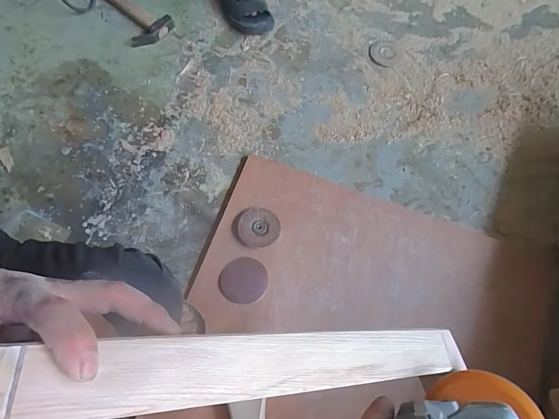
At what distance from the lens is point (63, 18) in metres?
0.947

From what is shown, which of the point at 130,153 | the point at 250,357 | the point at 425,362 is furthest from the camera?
the point at 130,153

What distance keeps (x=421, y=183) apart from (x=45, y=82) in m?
0.963

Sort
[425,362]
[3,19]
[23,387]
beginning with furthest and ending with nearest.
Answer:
[3,19] > [425,362] > [23,387]

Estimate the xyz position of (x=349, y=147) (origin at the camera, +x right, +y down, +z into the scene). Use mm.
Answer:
(168, -149, 881)

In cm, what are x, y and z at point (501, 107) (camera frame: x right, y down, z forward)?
(57.3, -26.0, 96.4)

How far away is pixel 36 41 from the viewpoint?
3.006ft

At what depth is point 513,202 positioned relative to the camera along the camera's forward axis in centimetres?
87.2

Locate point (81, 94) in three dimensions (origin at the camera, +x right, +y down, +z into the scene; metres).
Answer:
(-0.494, -0.284, 0.865)

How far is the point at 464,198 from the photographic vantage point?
0.863 meters

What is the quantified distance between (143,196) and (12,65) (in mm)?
500

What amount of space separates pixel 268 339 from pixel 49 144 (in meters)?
0.820

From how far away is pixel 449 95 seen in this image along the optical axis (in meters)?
0.957

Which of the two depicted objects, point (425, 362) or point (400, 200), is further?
point (400, 200)

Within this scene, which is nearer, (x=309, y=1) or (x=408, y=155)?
(x=408, y=155)

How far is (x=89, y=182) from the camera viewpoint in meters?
0.789

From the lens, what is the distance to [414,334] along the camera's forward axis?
0.333 m

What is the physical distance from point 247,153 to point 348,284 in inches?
15.23

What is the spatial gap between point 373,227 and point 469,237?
212 millimetres

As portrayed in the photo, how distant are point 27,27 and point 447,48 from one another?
1.133 meters

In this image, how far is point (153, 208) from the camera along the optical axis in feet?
2.577

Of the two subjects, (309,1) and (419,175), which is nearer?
(419,175)

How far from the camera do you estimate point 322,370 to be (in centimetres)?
25.8
